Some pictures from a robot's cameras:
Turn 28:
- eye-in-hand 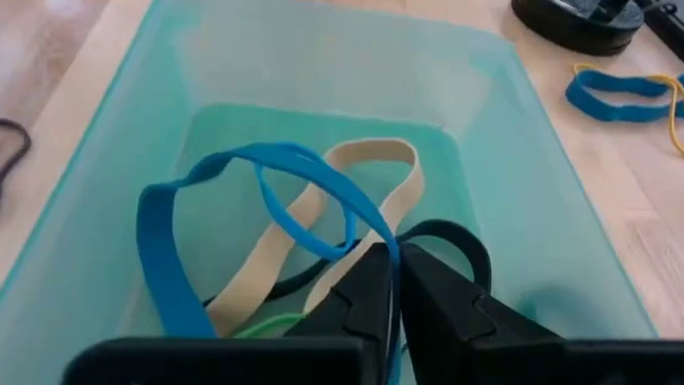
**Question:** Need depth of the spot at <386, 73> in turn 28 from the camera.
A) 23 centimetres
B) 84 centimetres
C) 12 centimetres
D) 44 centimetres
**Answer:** A

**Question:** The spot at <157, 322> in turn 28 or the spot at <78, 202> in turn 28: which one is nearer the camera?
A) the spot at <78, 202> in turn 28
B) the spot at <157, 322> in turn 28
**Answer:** A

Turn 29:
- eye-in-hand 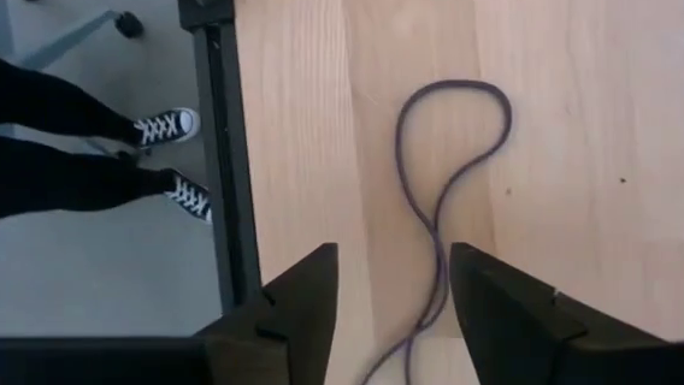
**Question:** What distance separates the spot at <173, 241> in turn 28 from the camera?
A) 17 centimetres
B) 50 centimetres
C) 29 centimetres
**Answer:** A

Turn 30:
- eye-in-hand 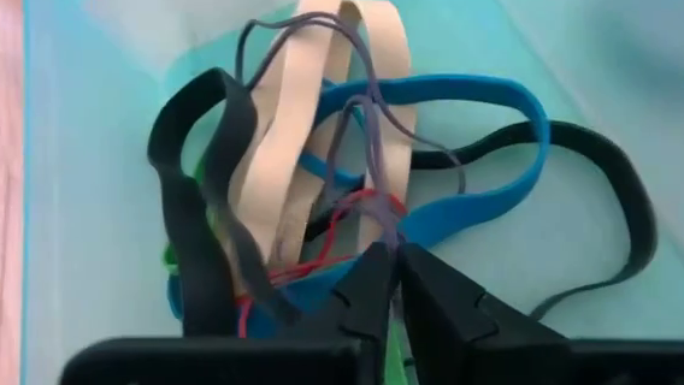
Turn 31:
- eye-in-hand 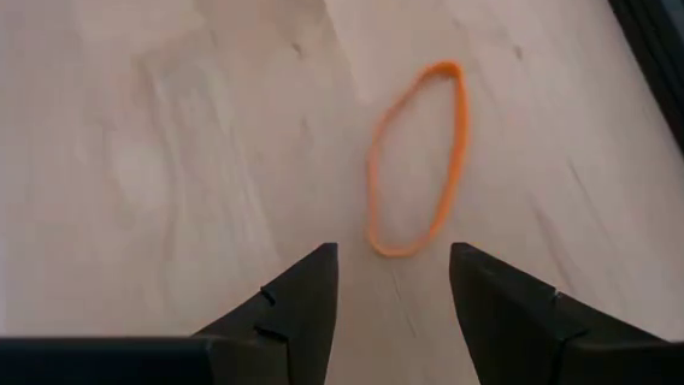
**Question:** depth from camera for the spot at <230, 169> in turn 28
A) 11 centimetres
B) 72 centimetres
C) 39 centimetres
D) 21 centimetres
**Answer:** D

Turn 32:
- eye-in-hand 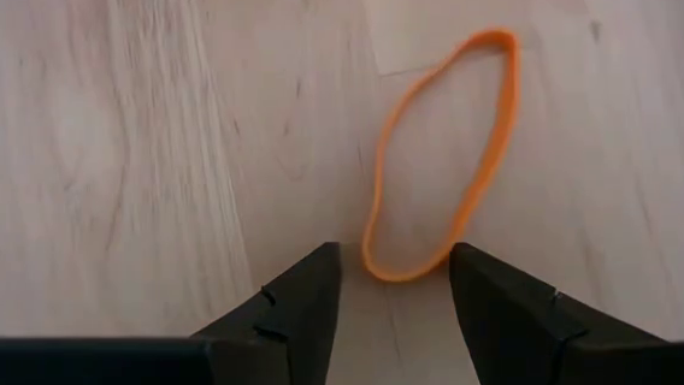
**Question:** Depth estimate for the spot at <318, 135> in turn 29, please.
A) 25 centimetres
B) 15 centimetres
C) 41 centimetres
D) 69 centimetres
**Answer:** B

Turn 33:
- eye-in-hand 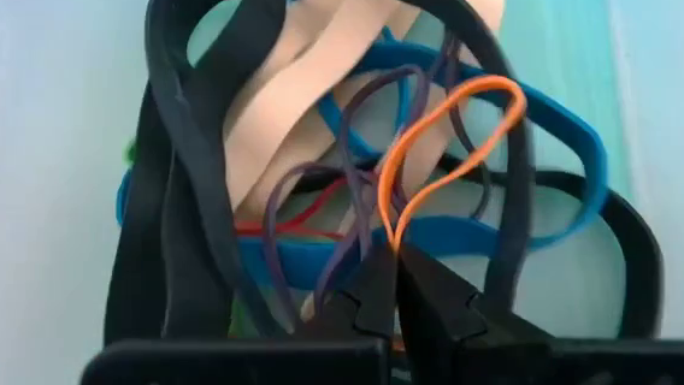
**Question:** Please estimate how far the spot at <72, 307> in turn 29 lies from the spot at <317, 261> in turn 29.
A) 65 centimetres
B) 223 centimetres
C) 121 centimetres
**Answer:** C

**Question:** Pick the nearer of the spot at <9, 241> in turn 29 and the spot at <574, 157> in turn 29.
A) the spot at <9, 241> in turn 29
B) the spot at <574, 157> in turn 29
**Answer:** B

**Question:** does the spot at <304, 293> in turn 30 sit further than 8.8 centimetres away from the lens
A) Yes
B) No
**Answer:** A

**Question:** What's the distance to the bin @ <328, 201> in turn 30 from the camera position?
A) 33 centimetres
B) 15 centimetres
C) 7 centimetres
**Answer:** B

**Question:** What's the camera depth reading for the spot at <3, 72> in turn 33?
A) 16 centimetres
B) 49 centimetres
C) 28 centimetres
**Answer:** A

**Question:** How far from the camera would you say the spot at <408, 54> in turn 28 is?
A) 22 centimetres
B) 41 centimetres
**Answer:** A

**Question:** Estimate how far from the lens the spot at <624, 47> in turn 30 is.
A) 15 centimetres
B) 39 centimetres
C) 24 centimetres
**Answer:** A

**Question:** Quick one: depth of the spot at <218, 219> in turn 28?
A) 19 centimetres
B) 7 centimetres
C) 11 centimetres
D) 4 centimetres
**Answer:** A

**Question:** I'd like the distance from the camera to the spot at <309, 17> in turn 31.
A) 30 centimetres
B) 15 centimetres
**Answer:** B

